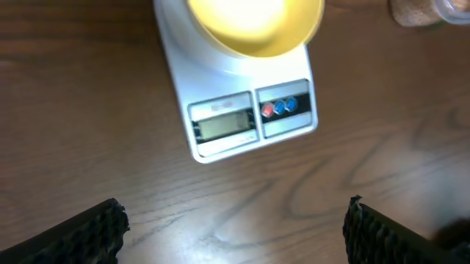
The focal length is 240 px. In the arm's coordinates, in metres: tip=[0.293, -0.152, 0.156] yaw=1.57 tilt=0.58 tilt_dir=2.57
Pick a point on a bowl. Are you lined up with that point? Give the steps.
Bowl: at (253, 26)
Where the gripper would land: (183, 167)
Offset right in the picture ≈ 0.058 m
Offset up in the picture ≈ 0.139 m
Picture right, in the arm's axes = (cos(yaw), sin(yaw)) = (cos(1.57), sin(1.57)) = (0.001, 1.000)
Picture up, in the arm's axes = (-sin(yaw), cos(yaw)) = (-1.000, 0.001)
Move = offset right × picture right + offset up × picture up = 0.058 × (0.001, 1.000) + 0.139 × (-1.000, 0.001) = (-0.139, 0.058) m
New position = tip + move = (0.293, -0.152) + (-0.139, 0.058) = (0.154, -0.094) m
Length of the move = √((-0.139)² + 0.058²) = 0.151 m
Lined up (within 0.02 m)? 0.151 ≥ 0.02, so no
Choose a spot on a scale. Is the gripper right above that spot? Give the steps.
Scale: at (250, 125)
Where the gripper would land: (183, 167)
Offset right in the picture ≈ 0.067 m
Offset up in the picture ≈ 0.044 m
Picture right, in the arm's axes = (cos(yaw), sin(yaw)) = (cos(1.57), sin(1.57)) = (0.001, 1.000)
Picture up, in the arm's axes = (-sin(yaw), cos(yaw)) = (-1.000, 0.001)
Move = offset right × picture right + offset up × picture up = 0.067 × (0.001, 1.000) + 0.044 × (-1.000, 0.001) = (-0.044, 0.067) m
New position = tip + move = (0.293, -0.152) + (-0.044, 0.067) = (0.249, -0.085) m
Length of the move = √((-0.044)² + 0.067²) = 0.080 m
Lined up (within 0.02 m)? 0.080 ≥ 0.02, so no
